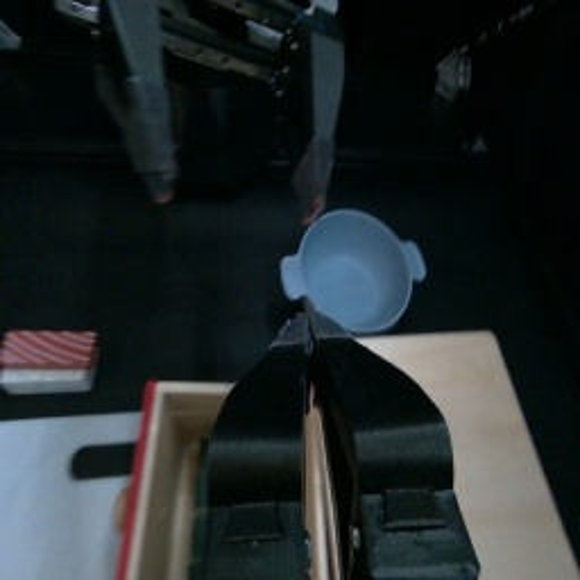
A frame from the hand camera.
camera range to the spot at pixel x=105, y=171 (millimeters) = 478
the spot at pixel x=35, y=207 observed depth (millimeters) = 434
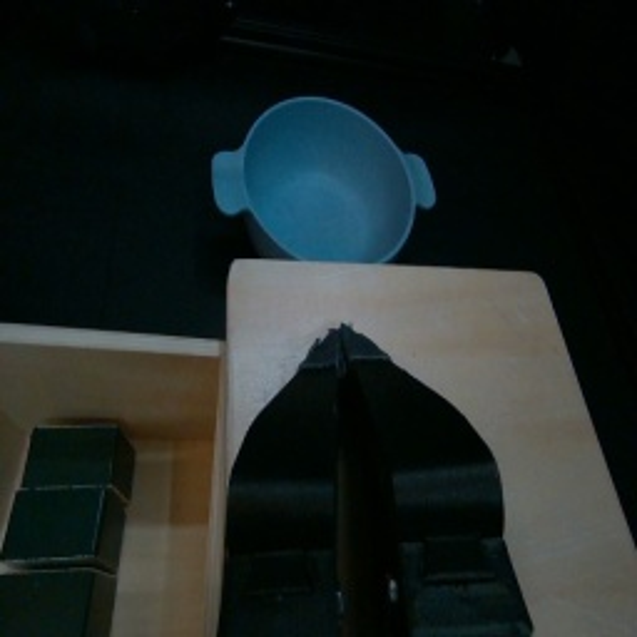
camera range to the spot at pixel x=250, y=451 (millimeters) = 79
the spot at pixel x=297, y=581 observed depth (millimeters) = 68
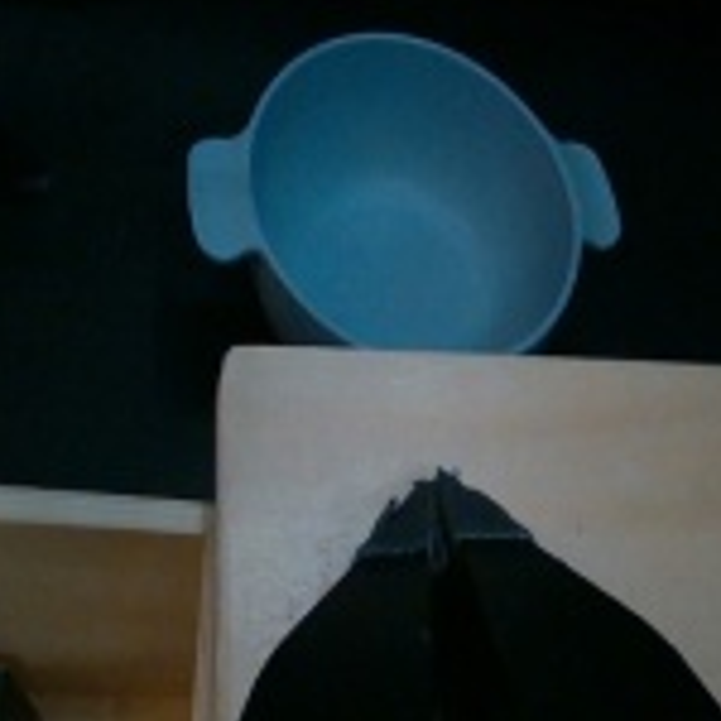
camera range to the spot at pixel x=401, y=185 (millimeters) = 400
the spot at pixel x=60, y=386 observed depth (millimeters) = 337
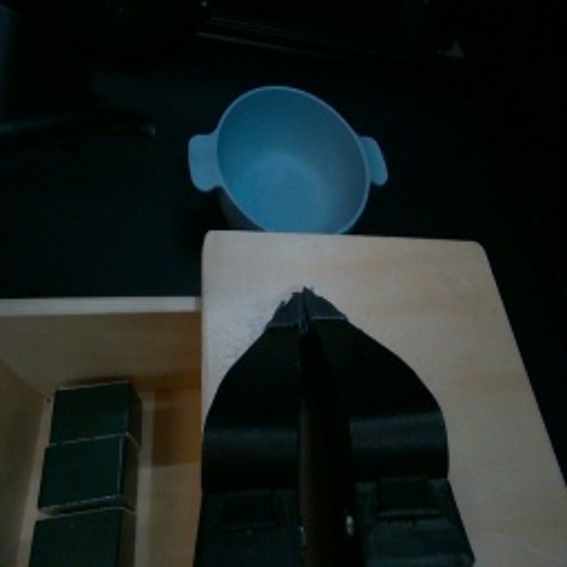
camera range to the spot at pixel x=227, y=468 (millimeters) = 70
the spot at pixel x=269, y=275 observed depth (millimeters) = 142
